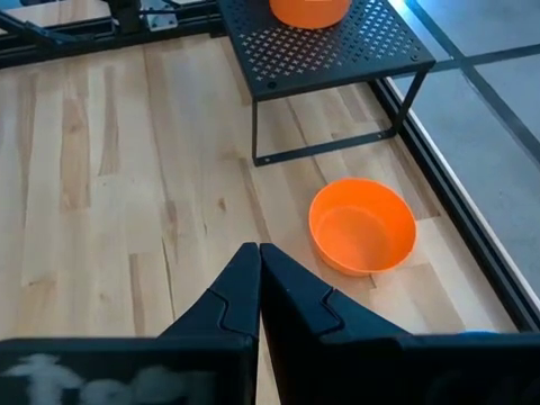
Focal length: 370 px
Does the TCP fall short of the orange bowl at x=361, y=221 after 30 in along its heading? no
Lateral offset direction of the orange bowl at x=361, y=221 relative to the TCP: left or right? Right, judging by the image.
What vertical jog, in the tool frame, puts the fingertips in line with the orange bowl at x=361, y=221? Go 5.1 in down.
